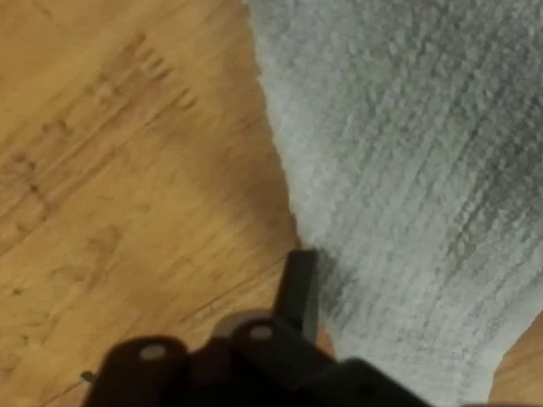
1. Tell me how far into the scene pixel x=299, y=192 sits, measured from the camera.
15.6 cm
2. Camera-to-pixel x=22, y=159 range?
17.9 cm
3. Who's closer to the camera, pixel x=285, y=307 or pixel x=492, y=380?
pixel x=285, y=307
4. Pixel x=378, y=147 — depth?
14.7 cm
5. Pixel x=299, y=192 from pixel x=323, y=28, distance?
4.2 cm
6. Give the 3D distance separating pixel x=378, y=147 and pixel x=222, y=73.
4.4 cm
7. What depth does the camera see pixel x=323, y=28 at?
13.8 cm
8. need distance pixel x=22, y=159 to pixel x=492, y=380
15.5 cm
